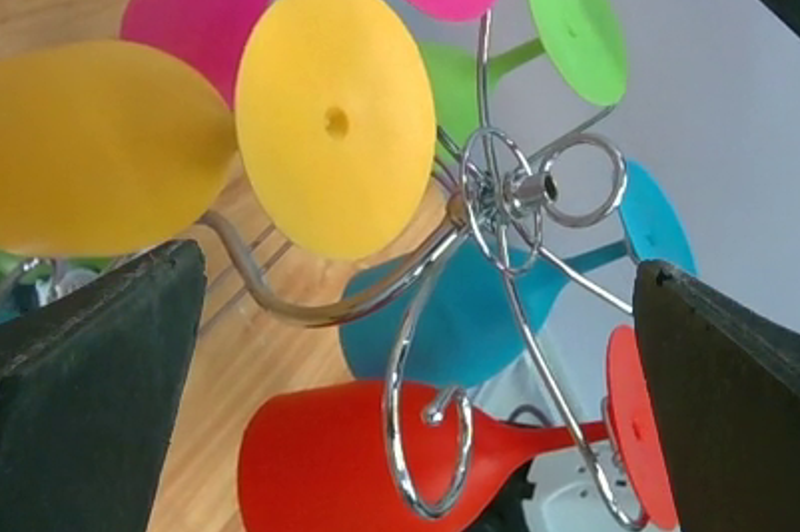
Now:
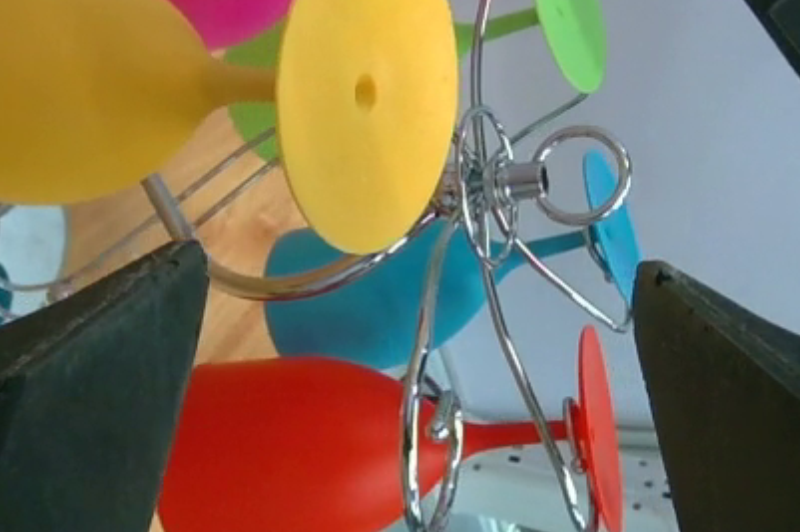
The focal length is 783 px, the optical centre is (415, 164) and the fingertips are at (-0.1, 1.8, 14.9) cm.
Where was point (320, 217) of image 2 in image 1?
[294, 232]
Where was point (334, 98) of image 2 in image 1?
[301, 131]
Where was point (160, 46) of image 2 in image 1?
[177, 108]
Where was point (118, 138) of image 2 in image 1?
[152, 189]
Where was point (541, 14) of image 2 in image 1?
[544, 38]
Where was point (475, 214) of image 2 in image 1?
[492, 227]
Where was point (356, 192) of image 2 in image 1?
[332, 210]
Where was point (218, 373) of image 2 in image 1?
[291, 399]
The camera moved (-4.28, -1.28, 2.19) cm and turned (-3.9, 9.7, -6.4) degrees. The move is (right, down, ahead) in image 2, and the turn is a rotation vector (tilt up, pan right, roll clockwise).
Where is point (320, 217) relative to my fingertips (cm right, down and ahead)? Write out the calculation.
In image 1: (294, 232)
Lens distortion: small
Corrected for the turn = (294, 232) rotated by (3.9, -9.7, 6.4) degrees = (150, 158)
Disparity in x = 150 - 320 = -170 px
Pixels from centre = 150 - 415 = -265 px
Depth = (focal length · move right - pixels from centre · move ahead) / disparity = (783 · (-4.28) - (-265) · 2.19) / (-170) = (-3351.24 - (-580.35)) / (-170) = -2770.89 / (-170) = 16.3 cm
Right of the camera = (x - centre x) · depth / focal length = (320 - 415) · 16.3 / 783 = -2.0 cm
Down from the camera = (y - centre y) · depth / focal length = (217 - 164) · 16.3 / 783 = 1.1 cm
Offset = (right, down, depth) - fingertips = (-2.0, 1.1, 16.3) - (-0.1, 1.8, 14.9) = (-1.9, -0.7, 1.4) cm
Between the fingers? maybe
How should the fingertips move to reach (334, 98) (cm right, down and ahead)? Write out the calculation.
In image 1: (301, 131)
Lens distortion: small
Corrected for the turn = (301, 131) rotated by (3.9, -9.7, 6.4) degrees = (168, 54)
Disparity in x = 168 - 334 = -166 px
Pixels from centre = 168 - 415 = -247 px
Depth = (focal length · move right - pixels from centre · move ahead) / disparity = (783 · (-4.28) - (-247) · 2.19) / (-166) = (-3351.24 - (-540.93)) / (-166) = -2810.31 / (-166) = 16.9 cm
Right of the camera = (x - centre x) · depth / focal length = (334 - 415) · 16.9 / 783 = -1.7 cm
Down from the camera = (y - centre y) · depth / focal length = (98 - 164) · 16.9 / 783 = -1.4 cm
Offset = (right, down, depth) - fingertips = (-1.7, -1.4, 16.9) - (-0.1, 1.8, 14.9) = (-1.6, -3.2, 2.0) cm
Between the fingers? no
